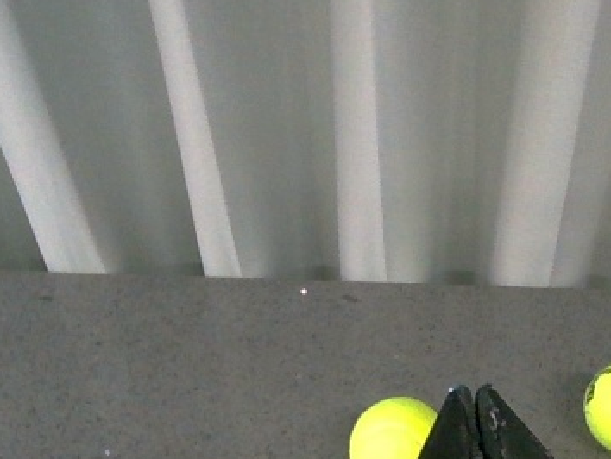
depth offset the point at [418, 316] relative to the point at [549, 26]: 11.1 centimeters
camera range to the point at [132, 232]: 71.0 centimeters
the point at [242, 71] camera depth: 58.2 centimeters
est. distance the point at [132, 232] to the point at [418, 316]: 29.6 centimeters
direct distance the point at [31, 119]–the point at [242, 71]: 18.4 centimeters
